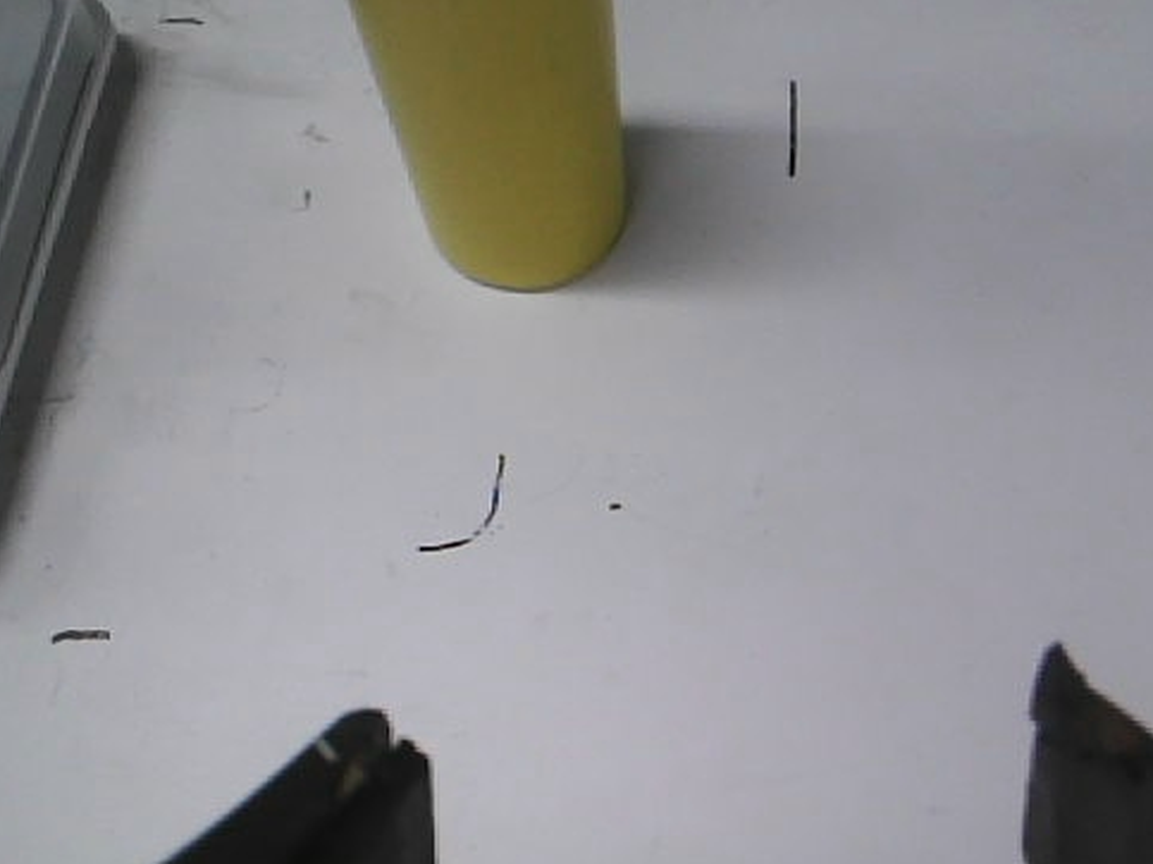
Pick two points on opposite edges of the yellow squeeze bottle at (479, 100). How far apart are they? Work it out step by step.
Actual size ≈ 5.8 cm
Edge pixels: (388, 107), (617, 90)
Apparent size = √((617 − 388)² + (107 − 90)²) = 230 px
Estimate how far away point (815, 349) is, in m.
0.362
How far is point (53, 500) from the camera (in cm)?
33.5
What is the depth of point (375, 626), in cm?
32.5
